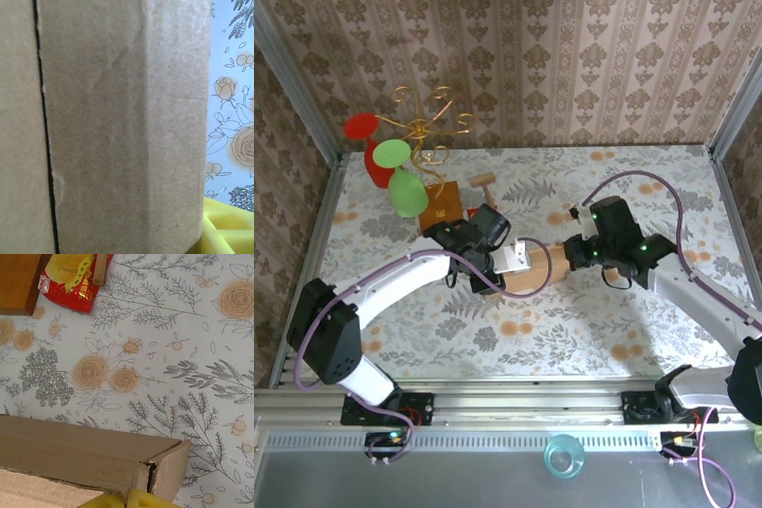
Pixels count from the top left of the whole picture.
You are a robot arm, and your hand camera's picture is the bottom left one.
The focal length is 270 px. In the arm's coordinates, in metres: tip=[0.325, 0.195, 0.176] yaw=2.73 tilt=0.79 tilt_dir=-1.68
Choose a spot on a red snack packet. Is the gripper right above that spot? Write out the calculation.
Red snack packet: pixel (75, 268)
Going straight down, the gripper lands at: (177, 493)
Error right in the picture: about -0.095 m
Error up in the picture: about 0.252 m
Picture right, in the arm's axes = (cos(yaw), sin(yaw)) = (cos(2.73), sin(2.73)) = (-0.916, 0.400)
Picture up, in the arm's axes = (-sin(yaw), cos(yaw)) = (-0.400, -0.916)
Move = error right * picture right + error up * picture up = -0.095 * (-0.916, 0.400) + 0.252 * (-0.400, -0.916) = (-0.014, -0.269) m
Goal = tip + move = (0.325, 0.195) + (-0.014, -0.269) = (0.311, -0.074) m
Length of the move = sqrt((-0.014)^2 + (-0.269)^2) = 0.269 m
Lined up (within 0.02 m)? 0.269 >= 0.02, so no
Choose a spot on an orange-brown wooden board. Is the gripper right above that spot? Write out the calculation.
Orange-brown wooden board: pixel (3, 271)
Going straight down, the gripper lands at: (177, 493)
Error right in the picture: about -0.203 m
Error up in the picture: about 0.281 m
Picture right, in the arm's axes = (cos(yaw), sin(yaw)) = (cos(2.73), sin(2.73)) = (-0.916, 0.400)
Picture up, in the arm's axes = (-sin(yaw), cos(yaw)) = (-0.400, -0.916)
Move = error right * picture right + error up * picture up = -0.203 * (-0.916, 0.400) + 0.281 * (-0.400, -0.916) = (0.074, -0.339) m
Goal = tip + move = (0.325, 0.195) + (0.074, -0.339) = (0.399, -0.144) m
Length of the move = sqrt(0.074^2 + (-0.339)^2) = 0.347 m
Lined up (within 0.02 m)? 0.347 >= 0.02, so no
